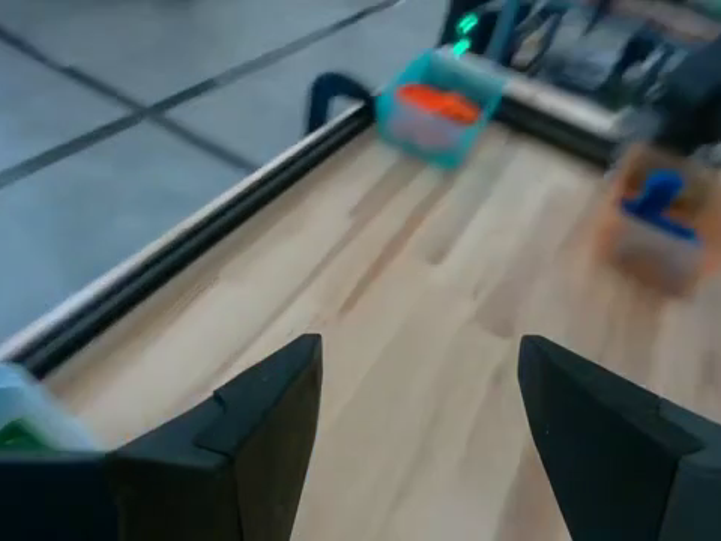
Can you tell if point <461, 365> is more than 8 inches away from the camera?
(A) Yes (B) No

A

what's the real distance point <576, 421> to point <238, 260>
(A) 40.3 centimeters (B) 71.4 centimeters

A

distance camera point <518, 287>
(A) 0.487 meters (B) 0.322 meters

A

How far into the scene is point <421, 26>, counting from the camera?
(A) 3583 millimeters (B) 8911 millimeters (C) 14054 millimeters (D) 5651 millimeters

A

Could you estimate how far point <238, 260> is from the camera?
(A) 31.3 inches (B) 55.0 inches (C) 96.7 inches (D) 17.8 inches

D

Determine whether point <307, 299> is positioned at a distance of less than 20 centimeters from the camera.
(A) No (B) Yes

A

